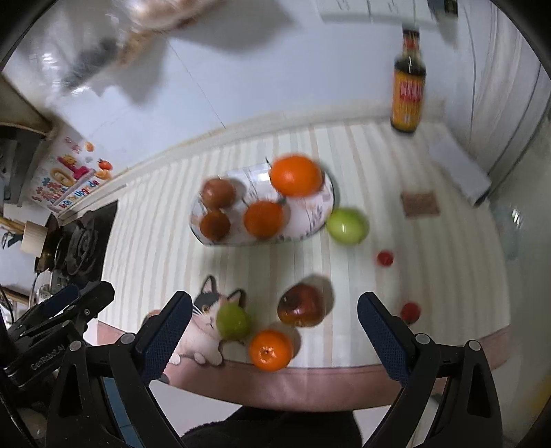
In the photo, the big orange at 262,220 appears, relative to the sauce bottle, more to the left.
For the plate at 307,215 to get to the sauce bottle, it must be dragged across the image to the right.
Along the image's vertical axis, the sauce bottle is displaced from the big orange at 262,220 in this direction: up.
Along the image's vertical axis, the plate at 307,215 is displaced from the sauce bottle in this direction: down.
